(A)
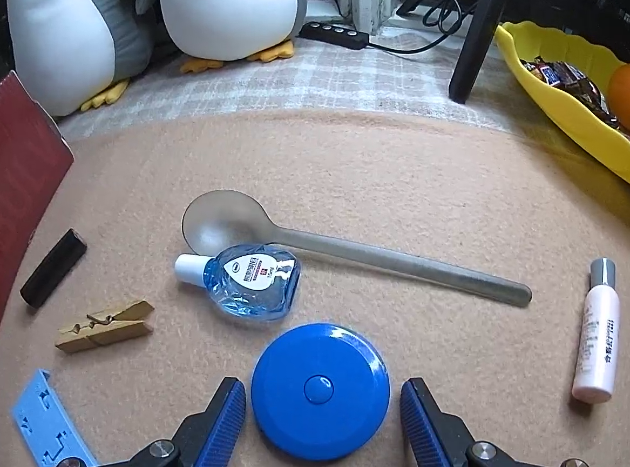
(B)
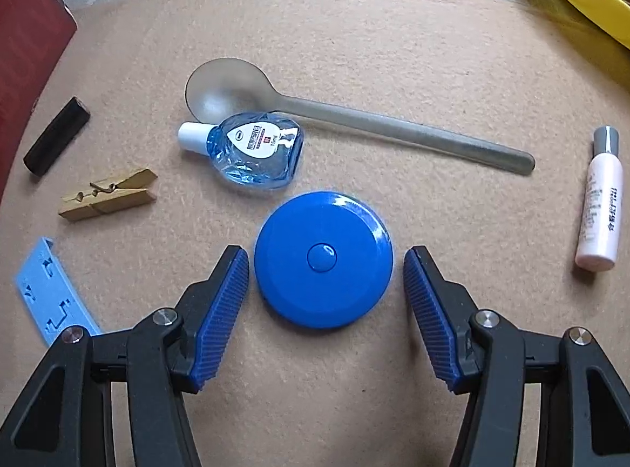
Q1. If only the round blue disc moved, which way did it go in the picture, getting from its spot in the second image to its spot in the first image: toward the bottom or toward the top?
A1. toward the bottom

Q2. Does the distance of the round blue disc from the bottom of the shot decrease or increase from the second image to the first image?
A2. decrease

